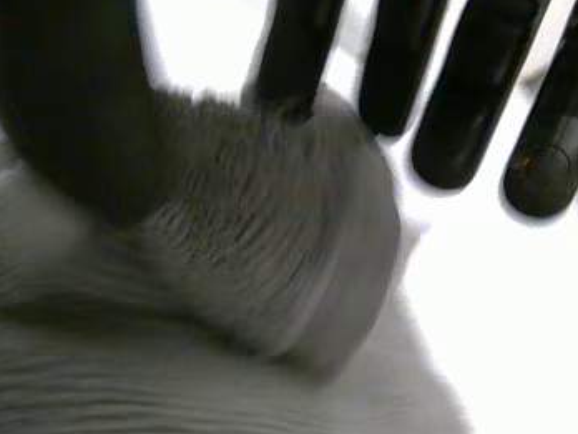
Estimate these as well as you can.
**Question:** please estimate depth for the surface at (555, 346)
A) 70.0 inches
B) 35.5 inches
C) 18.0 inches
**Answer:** C

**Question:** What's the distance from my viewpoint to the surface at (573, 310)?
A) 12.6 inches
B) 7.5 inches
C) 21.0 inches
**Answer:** C

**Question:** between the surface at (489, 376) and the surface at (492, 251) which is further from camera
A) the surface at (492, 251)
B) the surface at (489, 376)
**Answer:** A

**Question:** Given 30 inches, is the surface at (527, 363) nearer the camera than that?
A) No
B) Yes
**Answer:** B

